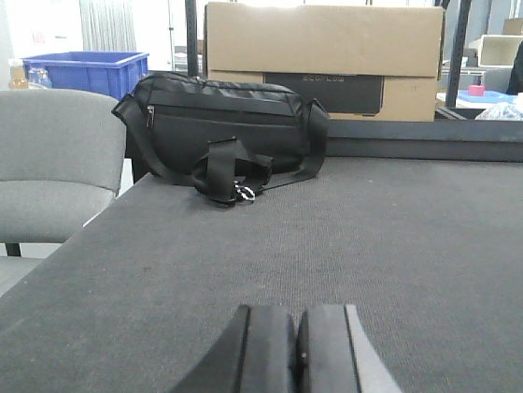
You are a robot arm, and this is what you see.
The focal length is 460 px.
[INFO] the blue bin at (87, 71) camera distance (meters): 1.38
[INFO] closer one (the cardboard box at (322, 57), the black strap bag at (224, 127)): black strap bag
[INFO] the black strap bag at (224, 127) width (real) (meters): 0.33
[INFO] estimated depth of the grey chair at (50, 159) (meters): 1.15
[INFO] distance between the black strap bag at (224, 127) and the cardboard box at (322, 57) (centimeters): 26
